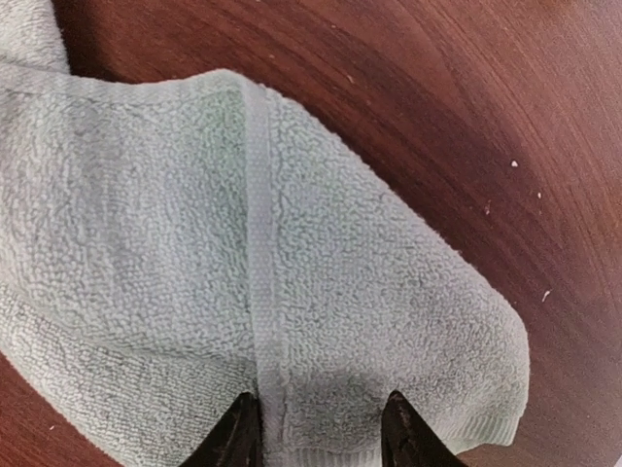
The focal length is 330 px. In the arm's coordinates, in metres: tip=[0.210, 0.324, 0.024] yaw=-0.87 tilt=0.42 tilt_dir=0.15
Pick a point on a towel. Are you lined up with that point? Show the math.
Towel: at (204, 252)
Spot straight below the gripper: (321, 408)
Error right in the picture ≈ -0.030 m
Error up in the picture ≈ 0.051 m
Picture right, in the arm's axes = (cos(yaw), sin(yaw)) = (cos(-0.87), sin(-0.87)) = (0.645, -0.764)
Picture up, in the arm's axes = (-sin(yaw), cos(yaw)) = (0.764, 0.645)
Move = error right * picture right + error up * picture up = -0.030 * (0.645, -0.764) + 0.051 * (0.764, 0.645) = (0.020, 0.056) m
Goal = tip + move = (0.210, 0.324) + (0.020, 0.056) = (0.230, 0.380) m
Length of the move = sqrt(0.020^2 + 0.056^2) = 0.059 m
Lined up (within 0.02 m)? 0.059 >= 0.02, so no
